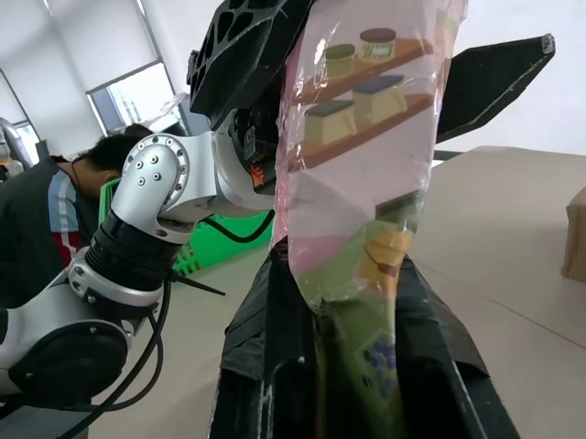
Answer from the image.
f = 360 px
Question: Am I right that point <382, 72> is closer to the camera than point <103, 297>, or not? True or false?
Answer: True

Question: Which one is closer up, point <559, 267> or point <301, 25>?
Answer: point <301, 25>

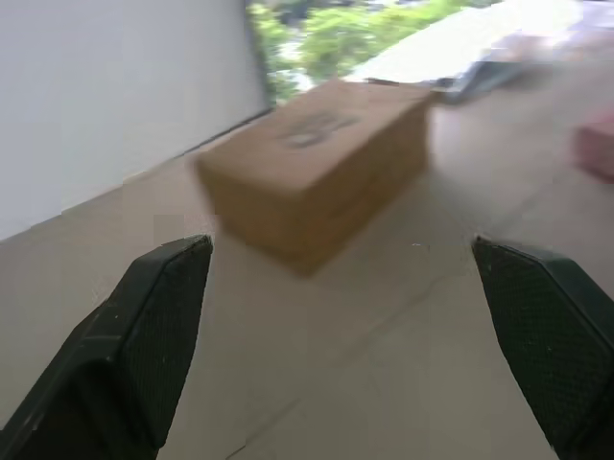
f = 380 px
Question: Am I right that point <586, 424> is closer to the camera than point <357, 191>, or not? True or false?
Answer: True

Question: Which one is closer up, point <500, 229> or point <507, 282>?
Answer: point <507, 282>

